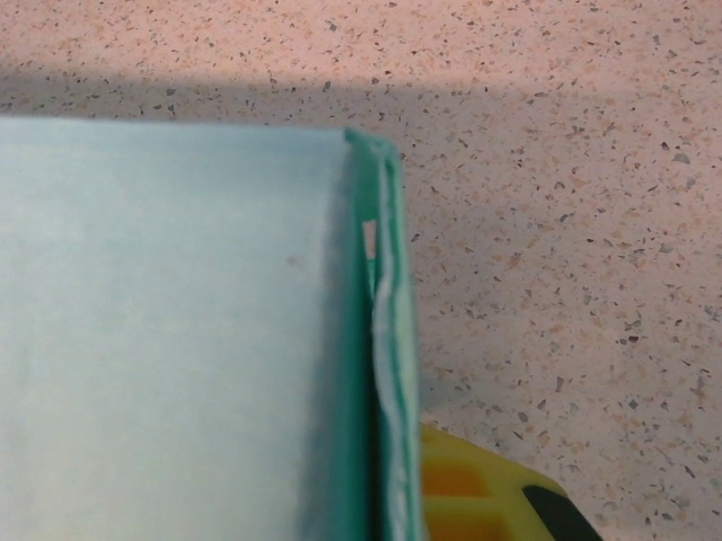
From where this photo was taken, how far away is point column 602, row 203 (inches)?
6.1 in or so.
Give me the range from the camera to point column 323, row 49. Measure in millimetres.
192 mm or so.
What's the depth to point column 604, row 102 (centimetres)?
Its depth is about 16.6 cm.
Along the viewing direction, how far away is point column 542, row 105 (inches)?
The depth is 6.7 in.
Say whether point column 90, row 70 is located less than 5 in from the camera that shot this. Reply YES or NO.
NO
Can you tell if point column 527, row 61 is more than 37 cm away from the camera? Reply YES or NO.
NO
